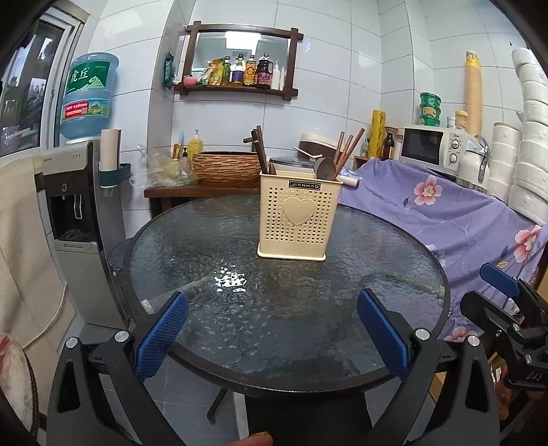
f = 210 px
[INFO] the surface at [275, 330] z-depth (cm): 23.8
[INFO] estimated 3D distance, the surface at [387, 123] to the surface at [245, 133] (cm): 103.7
[INFO] range the surface at [343, 271] to the surface at [366, 222] (cm): 34.7
[INFO] depth to the surface at [402, 92] (cm): 101.5
[INFO] the surface at [275, 330] to the surface at [153, 222] dist (cm): 44.9
